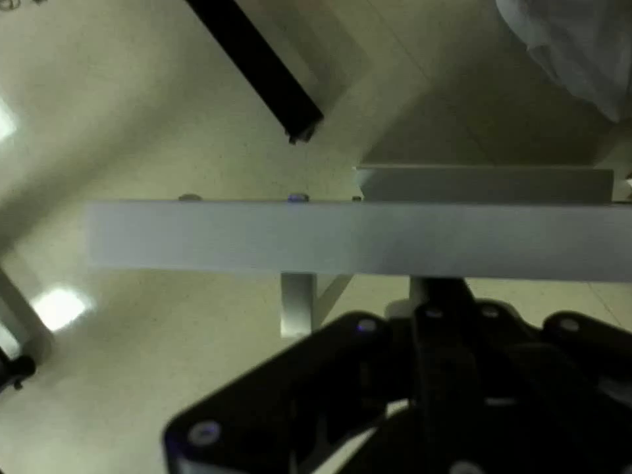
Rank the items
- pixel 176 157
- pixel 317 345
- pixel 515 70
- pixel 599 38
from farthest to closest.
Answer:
pixel 176 157
pixel 515 70
pixel 599 38
pixel 317 345

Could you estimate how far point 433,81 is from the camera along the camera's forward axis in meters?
0.946

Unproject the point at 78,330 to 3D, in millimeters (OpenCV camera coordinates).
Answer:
(-528, 208, 1109)

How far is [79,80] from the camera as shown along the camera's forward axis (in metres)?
1.044

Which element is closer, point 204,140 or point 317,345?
point 317,345

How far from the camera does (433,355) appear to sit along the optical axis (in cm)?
10.1

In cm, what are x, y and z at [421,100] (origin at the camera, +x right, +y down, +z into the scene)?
(21.1, -27.2, 95.3)

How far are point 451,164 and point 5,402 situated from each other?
1.138 metres

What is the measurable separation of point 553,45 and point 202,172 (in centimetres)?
70.6

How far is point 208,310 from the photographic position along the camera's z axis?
1.061m

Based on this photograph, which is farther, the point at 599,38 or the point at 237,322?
the point at 237,322

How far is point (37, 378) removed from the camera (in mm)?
1138

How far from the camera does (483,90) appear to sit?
935 millimetres

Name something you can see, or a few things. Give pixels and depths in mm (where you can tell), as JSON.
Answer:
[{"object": "slim silver bar handle", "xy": [297, 305]}, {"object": "crumpled white bag", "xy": [584, 55], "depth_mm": 794}]

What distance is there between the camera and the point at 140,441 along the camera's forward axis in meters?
1.118

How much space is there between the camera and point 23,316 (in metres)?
1.126

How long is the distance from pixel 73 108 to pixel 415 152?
28.51 inches

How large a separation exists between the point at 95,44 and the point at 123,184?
0.292m
